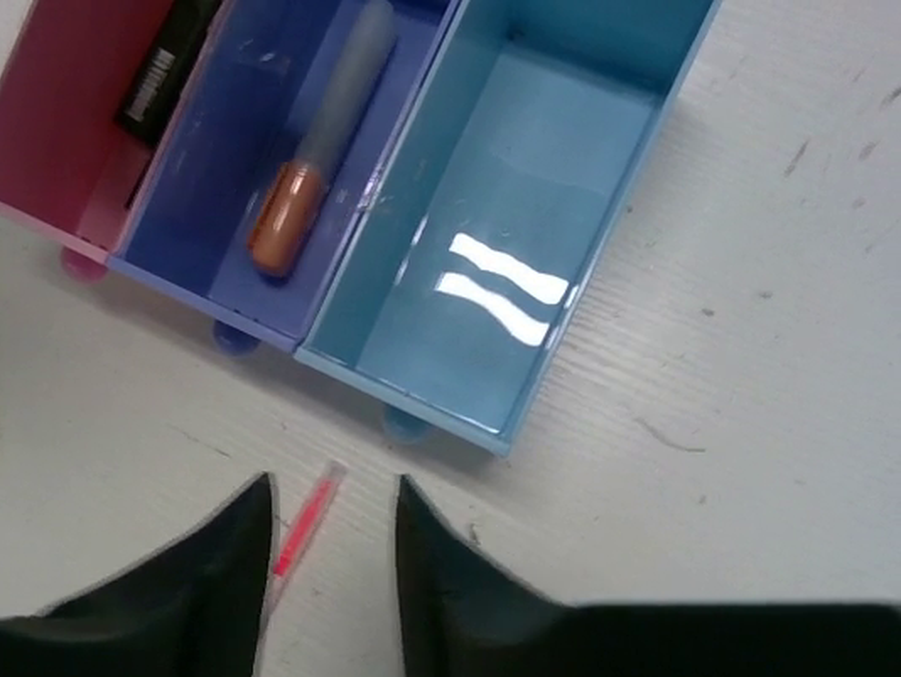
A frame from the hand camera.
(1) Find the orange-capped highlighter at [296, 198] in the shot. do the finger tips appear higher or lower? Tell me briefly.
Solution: In the shot, the finger tips appear lower than the orange-capped highlighter at [296, 198].
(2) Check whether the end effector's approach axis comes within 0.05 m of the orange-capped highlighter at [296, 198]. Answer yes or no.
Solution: yes
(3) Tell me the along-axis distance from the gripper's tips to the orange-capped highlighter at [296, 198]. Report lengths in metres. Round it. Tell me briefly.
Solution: Still 0.16 m.
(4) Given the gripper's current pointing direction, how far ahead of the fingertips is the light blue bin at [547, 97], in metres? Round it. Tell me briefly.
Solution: 0.19 m.
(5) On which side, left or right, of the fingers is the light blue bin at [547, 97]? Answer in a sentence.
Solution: The answer is right.
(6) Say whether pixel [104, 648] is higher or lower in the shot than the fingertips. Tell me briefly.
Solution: In the shot, pixel [104, 648] appears lower than the fingertips.
